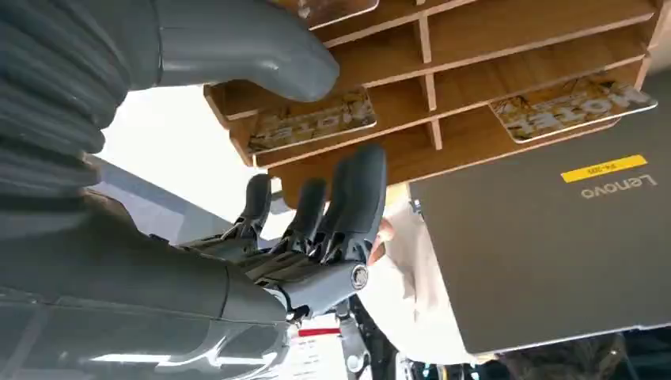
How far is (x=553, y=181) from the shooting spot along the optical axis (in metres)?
0.35

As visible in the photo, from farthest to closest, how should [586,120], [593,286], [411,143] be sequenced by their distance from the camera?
[593,286]
[411,143]
[586,120]

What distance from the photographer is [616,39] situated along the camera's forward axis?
0.555 ft

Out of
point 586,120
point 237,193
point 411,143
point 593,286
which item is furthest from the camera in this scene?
point 237,193

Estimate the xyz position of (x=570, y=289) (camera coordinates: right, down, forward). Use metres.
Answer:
(0.199, 0.082, 0.288)

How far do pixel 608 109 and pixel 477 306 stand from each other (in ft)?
0.69

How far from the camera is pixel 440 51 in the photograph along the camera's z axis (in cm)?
15.6

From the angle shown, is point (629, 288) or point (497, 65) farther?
point (629, 288)

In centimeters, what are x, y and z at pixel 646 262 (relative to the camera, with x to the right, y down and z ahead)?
(26.0, 5.8, 28.3)

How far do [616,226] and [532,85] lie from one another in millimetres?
224

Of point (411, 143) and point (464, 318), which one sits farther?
point (464, 318)

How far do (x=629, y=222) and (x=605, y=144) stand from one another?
0.10m

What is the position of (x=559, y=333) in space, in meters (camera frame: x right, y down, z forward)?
(0.179, 0.113, 0.272)

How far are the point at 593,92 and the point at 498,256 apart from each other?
0.653 ft

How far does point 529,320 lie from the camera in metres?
0.28

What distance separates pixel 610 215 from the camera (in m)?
0.31

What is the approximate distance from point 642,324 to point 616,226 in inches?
3.41

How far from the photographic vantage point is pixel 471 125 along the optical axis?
7.89 inches

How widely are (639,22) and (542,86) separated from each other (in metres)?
0.05

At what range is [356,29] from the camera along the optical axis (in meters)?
0.13

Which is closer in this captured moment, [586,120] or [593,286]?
[586,120]

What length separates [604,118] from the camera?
0.463 feet

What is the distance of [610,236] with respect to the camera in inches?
11.93
